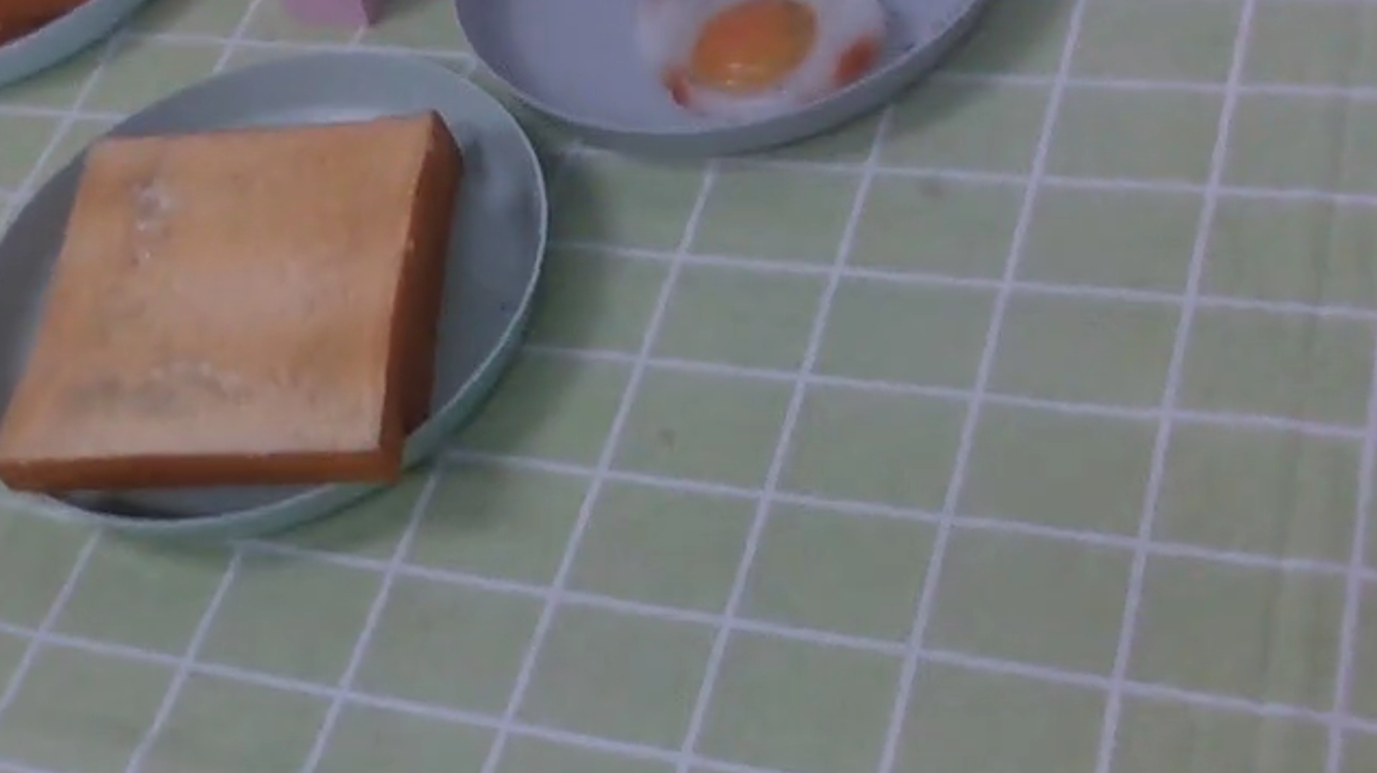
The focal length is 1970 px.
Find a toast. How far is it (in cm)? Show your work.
Position in the image: (244, 287)
Opposite edges: (44, 311), (441, 295)
Apparent size = √((441 - 44)² + (311 - 295)²) = 397 px
Physical size ≈ 11.6 cm
Distance = focal length × physical size / apparent size = 1970 × 11.6 / 397 = 57.6 cm
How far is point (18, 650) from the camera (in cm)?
55.2
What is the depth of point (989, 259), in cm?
54.9
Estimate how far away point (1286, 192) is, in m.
0.536
